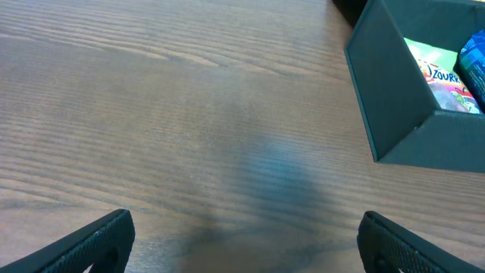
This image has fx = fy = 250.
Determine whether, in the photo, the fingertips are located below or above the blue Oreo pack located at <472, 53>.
Below
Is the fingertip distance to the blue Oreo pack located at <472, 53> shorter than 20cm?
Nope
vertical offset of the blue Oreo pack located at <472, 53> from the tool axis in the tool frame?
3.2cm up
